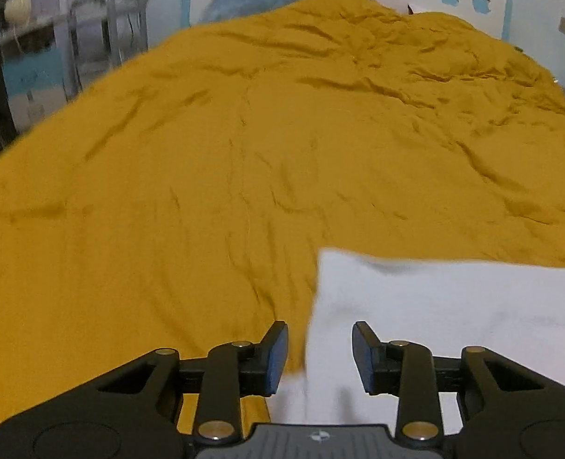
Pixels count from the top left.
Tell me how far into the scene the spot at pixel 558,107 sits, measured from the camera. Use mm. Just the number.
868
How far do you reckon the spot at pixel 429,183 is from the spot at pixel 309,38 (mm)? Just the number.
755
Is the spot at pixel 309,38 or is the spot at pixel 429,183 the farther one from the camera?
spot at pixel 309,38
